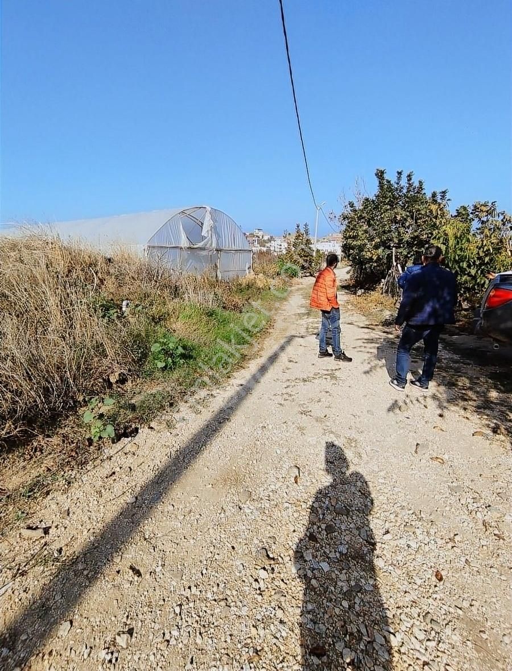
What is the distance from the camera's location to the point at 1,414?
2.73 metres

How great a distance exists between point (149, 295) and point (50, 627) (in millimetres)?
5559

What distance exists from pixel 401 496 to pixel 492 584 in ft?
2.15

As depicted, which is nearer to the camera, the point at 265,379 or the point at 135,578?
the point at 135,578

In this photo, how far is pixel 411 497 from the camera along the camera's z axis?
219cm

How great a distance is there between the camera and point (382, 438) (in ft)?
9.55

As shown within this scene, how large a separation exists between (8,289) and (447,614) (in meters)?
5.51

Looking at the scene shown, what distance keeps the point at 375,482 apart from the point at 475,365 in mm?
3319

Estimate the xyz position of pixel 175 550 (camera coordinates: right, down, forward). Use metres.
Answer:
(-0.51, 1.36, 1.85)

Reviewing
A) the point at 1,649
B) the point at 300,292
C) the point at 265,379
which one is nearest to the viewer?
the point at 1,649

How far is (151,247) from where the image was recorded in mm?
11055

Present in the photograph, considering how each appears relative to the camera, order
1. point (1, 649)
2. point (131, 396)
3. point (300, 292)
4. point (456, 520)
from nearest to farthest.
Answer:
point (1, 649) < point (456, 520) < point (131, 396) < point (300, 292)

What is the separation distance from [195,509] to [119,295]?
472 cm

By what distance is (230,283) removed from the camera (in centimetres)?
1115

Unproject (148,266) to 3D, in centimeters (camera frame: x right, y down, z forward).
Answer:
(-261, -168, 712)

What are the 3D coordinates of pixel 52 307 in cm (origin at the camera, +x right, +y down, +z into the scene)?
(-266, -36, 384)

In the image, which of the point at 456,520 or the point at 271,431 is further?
the point at 271,431

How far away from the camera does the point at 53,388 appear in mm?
3127

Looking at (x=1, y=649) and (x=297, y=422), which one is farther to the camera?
(x=297, y=422)

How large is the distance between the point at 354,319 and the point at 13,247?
802 centimetres

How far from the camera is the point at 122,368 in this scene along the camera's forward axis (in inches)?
155

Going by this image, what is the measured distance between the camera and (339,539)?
1.88 m

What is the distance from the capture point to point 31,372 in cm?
302
